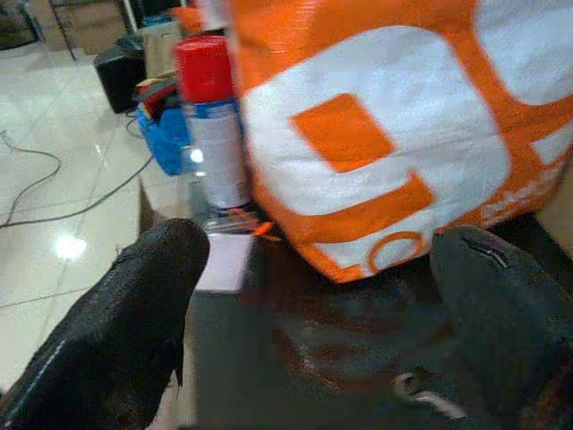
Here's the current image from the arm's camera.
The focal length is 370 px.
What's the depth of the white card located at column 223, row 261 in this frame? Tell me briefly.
The white card located at column 223, row 261 sits about 38.8 cm away.

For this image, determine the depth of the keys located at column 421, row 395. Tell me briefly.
Its depth is about 27.0 cm.

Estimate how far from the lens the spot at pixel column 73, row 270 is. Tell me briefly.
Roughly 109.8 cm.

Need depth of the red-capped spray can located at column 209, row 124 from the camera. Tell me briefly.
I'd estimate 38.0 cm.

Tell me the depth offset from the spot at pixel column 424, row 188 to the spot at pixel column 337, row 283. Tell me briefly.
The spot at pixel column 337, row 283 sits 5.8 cm further back.

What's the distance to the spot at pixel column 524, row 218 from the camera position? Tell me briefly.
The camera is 39.7 cm from the spot at pixel column 524, row 218.

